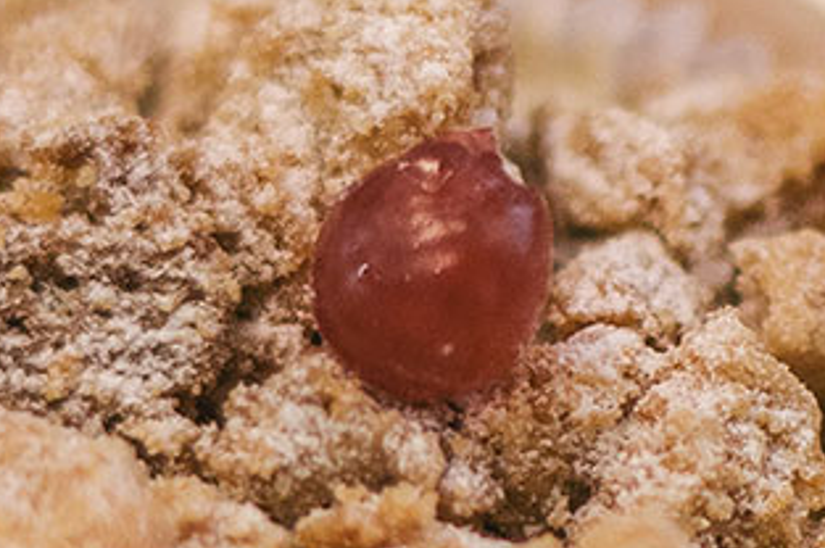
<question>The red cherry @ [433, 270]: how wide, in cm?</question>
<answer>1.8 cm wide.</answer>
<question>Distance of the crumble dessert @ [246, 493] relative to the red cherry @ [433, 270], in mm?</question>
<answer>Roughly 18 mm.</answer>
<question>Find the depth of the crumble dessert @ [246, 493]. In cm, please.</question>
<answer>Around 23.4 cm.</answer>
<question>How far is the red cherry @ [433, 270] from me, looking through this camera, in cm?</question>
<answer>Around 23.1 cm.</answer>
